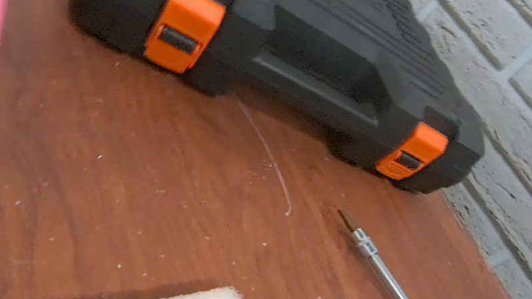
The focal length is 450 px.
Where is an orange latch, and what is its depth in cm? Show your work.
Position in the image: (190, 17)
Opposite edges: (159, 17), (208, 41)
Apparent span = sqrt((208 - 159)^2 + (41 - 17)^2) = 55 px
Real span: about 3.5 cm
Depth = focal length * real span / apparent span = 450 * 3.5 / 55 = 28.6 cm
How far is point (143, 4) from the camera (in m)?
0.28
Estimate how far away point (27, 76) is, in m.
0.26
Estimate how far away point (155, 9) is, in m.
0.29
